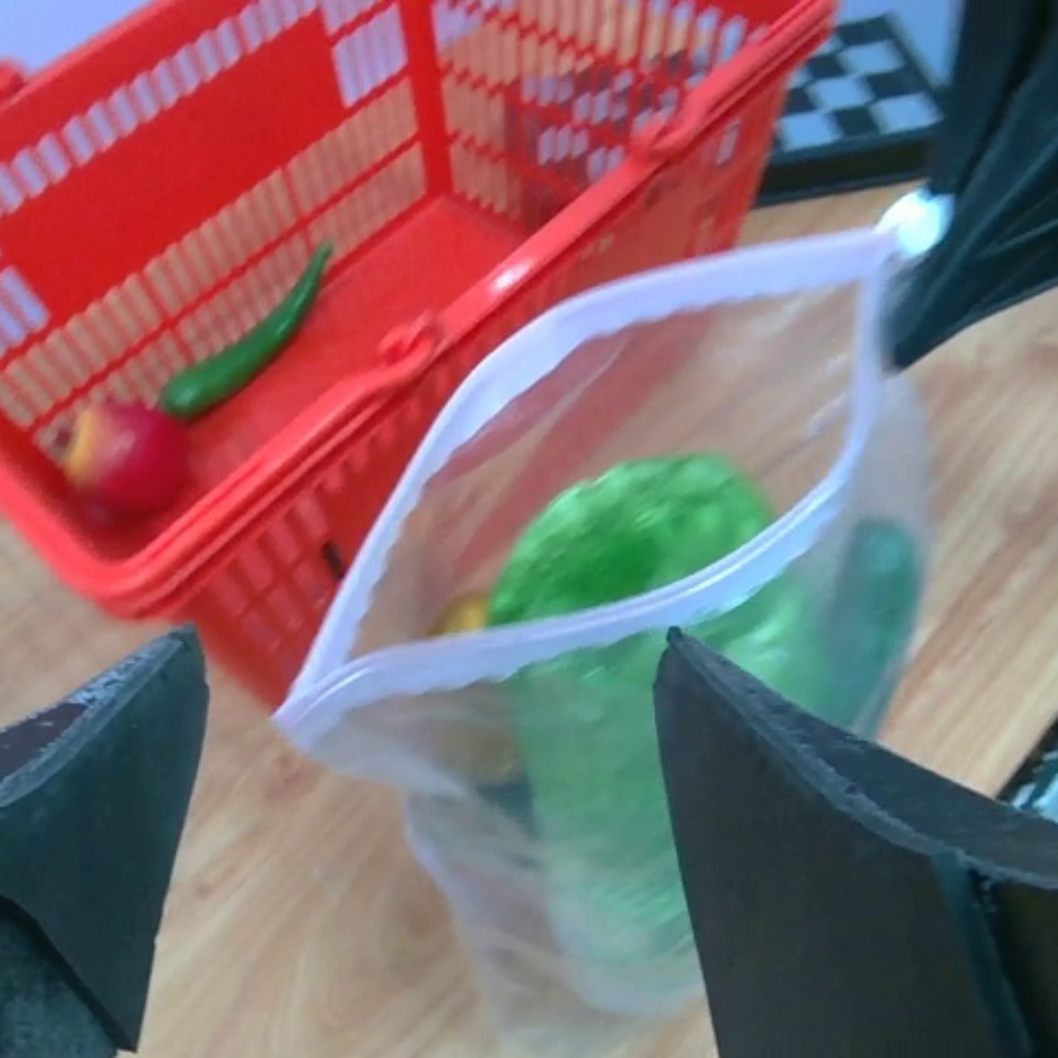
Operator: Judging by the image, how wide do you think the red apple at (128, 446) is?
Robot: 7.5 centimeters
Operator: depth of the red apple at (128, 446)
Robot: 57.7 centimeters
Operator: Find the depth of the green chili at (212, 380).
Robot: 64.5 centimeters
